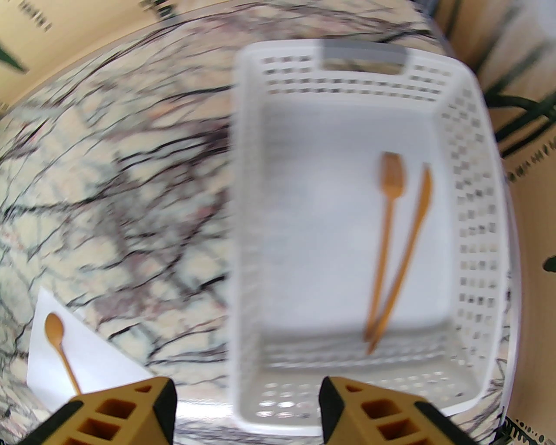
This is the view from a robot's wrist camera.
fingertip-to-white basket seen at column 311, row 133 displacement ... Right: 6 cm / up: 4 cm / forward: 22 cm
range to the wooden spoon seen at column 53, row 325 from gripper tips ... 33 cm
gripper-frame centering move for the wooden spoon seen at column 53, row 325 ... Left: 25 cm / down: 16 cm
